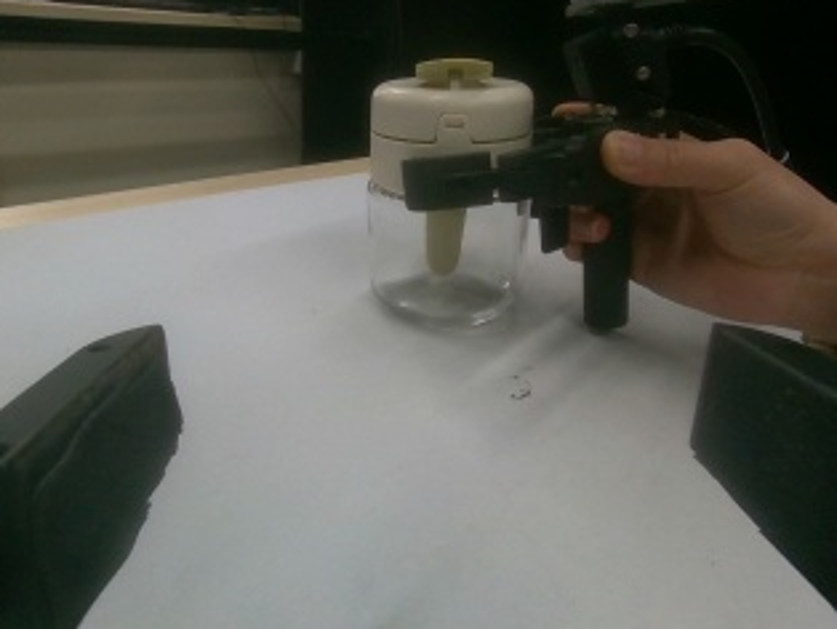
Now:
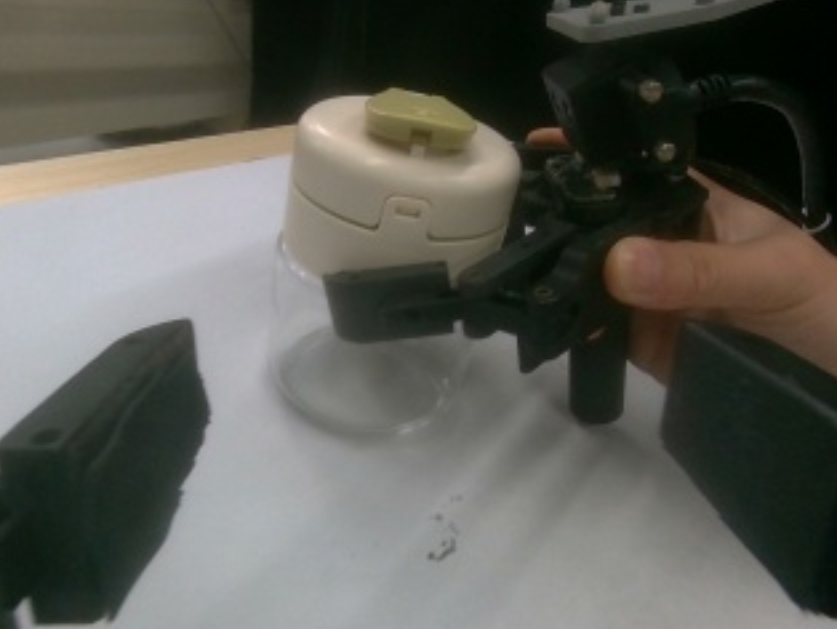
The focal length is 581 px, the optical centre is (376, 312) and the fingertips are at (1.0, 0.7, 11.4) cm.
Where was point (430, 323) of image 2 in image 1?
[478, 190]
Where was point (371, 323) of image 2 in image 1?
[436, 194]
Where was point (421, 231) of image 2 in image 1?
[466, 137]
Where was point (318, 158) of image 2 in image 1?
[389, 105]
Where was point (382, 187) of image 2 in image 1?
[434, 112]
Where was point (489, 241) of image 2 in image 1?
[518, 143]
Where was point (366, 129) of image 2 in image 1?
[418, 83]
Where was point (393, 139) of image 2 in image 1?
[437, 83]
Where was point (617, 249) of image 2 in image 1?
[608, 136]
